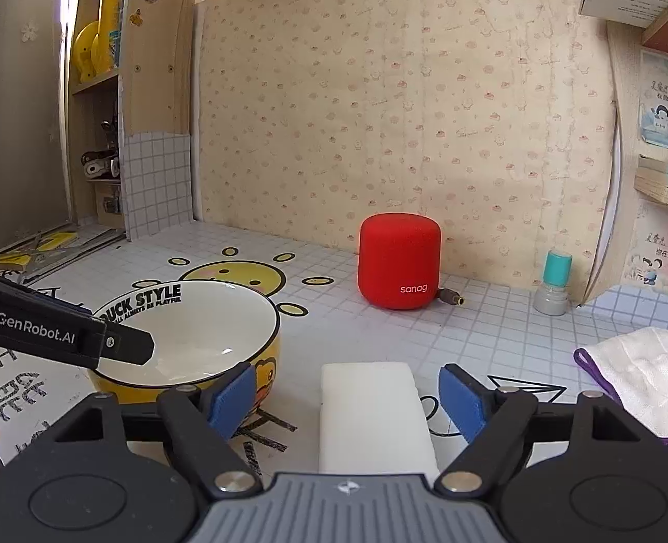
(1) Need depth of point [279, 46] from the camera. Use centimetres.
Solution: 45.6cm
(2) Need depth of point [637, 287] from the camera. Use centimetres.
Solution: 32.0cm
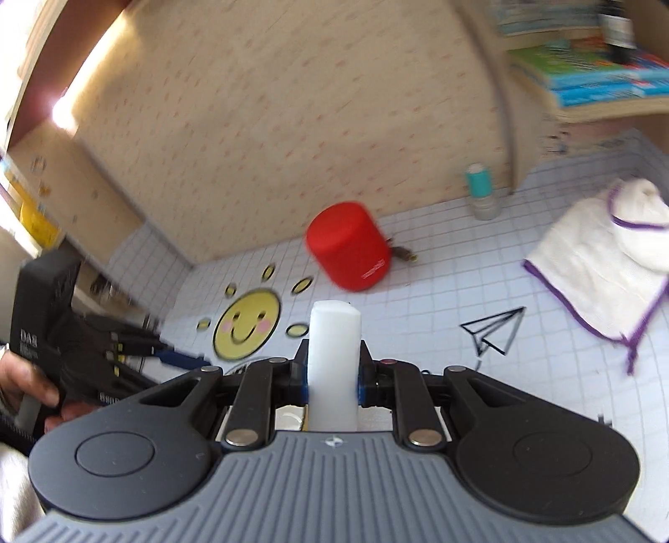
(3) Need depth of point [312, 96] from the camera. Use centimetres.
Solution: 30.9cm
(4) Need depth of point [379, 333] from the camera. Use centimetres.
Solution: 30.6cm
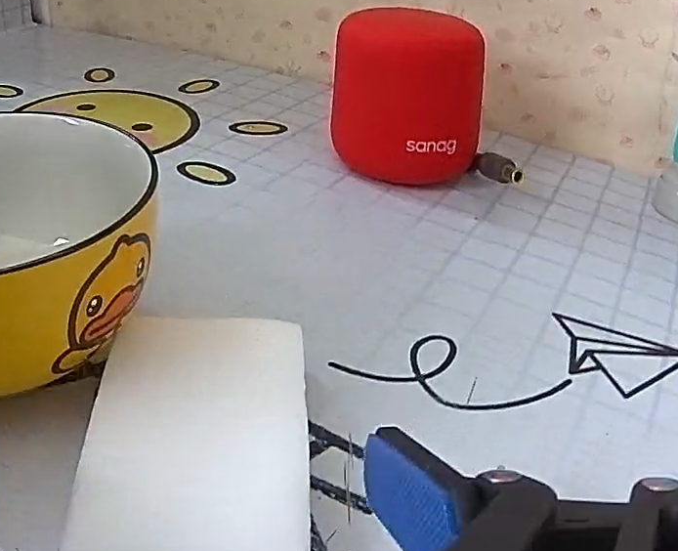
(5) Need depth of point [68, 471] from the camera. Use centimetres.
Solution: 19.2cm
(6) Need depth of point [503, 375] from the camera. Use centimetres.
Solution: 25.2cm
